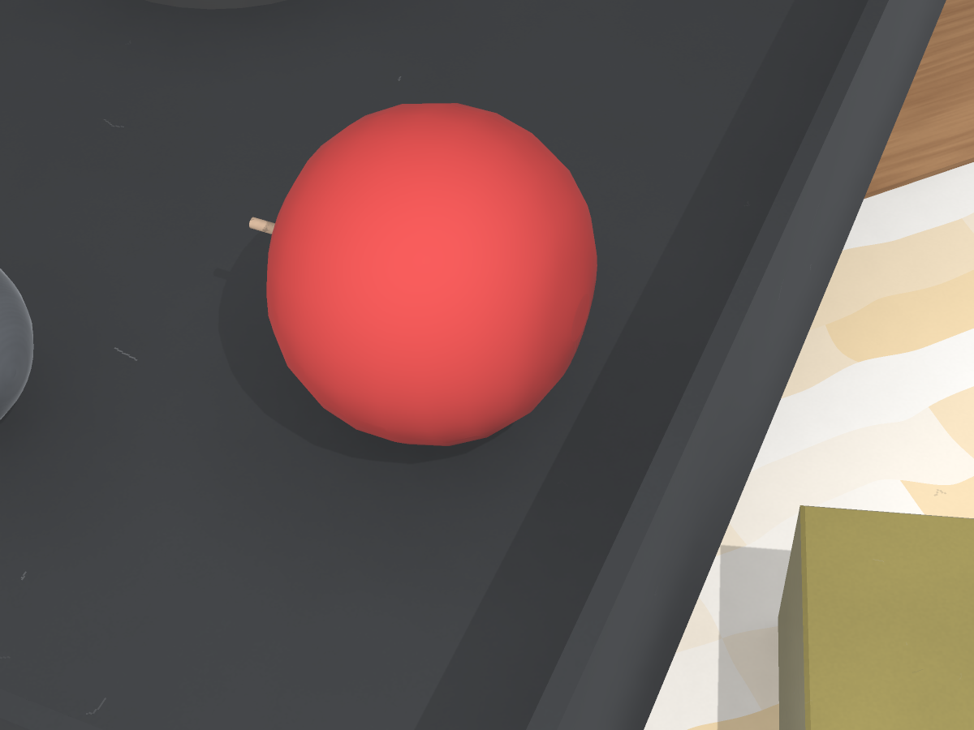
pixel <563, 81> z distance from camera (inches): 18
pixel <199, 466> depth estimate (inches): 14
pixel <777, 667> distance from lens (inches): 13
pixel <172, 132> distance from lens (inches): 17
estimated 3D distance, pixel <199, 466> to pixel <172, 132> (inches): 5
